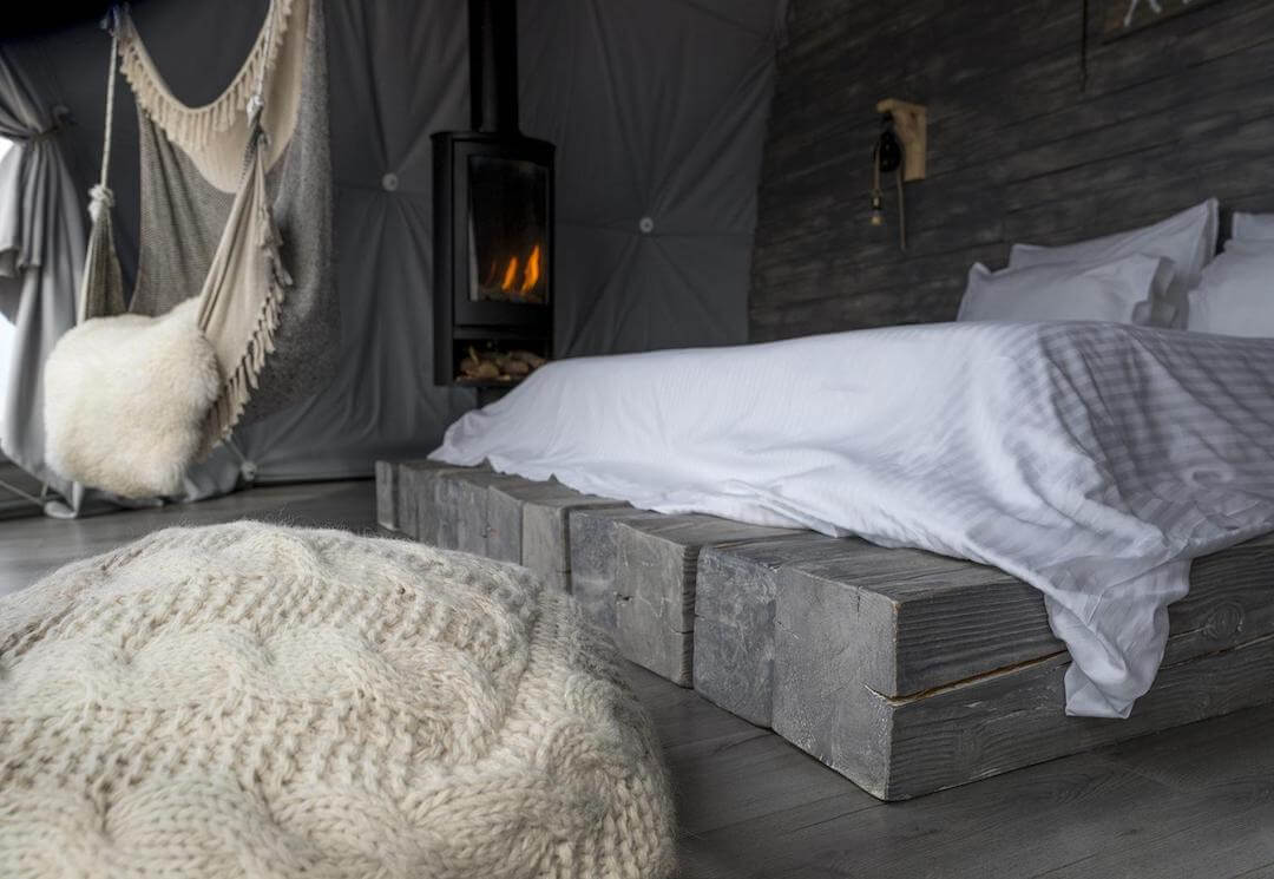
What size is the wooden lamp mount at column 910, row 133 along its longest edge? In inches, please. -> 10 inches.
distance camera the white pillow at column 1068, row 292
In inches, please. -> 109 inches.
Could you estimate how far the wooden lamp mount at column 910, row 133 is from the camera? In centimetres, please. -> 371 centimetres.
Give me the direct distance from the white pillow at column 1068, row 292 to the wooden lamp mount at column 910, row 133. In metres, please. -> 1.15 metres.
